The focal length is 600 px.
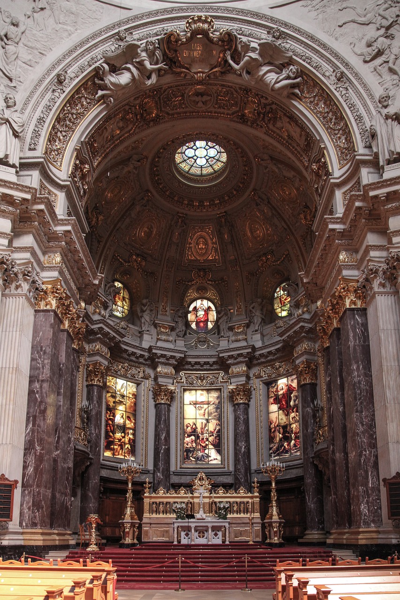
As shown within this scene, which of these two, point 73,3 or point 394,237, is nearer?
point 394,237

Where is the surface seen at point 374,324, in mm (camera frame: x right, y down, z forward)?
(4984, 688, 17047)

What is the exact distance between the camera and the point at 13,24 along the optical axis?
1997 centimetres

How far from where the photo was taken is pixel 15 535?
15461 mm

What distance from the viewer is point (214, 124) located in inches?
1038

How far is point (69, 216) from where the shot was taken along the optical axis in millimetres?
20625

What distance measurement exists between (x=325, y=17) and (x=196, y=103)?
5.93 m

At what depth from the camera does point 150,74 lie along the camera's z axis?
21859 millimetres

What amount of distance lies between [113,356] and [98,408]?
10.8 ft

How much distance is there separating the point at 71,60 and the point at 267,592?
57.6 feet

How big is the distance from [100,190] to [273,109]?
8.28 m

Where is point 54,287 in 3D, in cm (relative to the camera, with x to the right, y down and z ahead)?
(-453, -40, 1864)

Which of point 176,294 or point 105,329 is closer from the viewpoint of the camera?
point 105,329

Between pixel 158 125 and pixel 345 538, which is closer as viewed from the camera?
pixel 345 538

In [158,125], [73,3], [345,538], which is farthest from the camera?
[158,125]

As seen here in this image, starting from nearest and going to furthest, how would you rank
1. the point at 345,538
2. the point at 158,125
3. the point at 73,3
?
the point at 345,538, the point at 73,3, the point at 158,125

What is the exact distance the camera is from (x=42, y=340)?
17922 mm

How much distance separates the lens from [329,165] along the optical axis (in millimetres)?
20391

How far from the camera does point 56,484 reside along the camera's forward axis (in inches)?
722

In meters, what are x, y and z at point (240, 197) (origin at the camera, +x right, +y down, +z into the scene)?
(2.02, -5.15, 29.91)

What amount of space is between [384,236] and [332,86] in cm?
615

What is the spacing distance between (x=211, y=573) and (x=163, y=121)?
1736 cm

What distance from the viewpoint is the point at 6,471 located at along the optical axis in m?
15.6
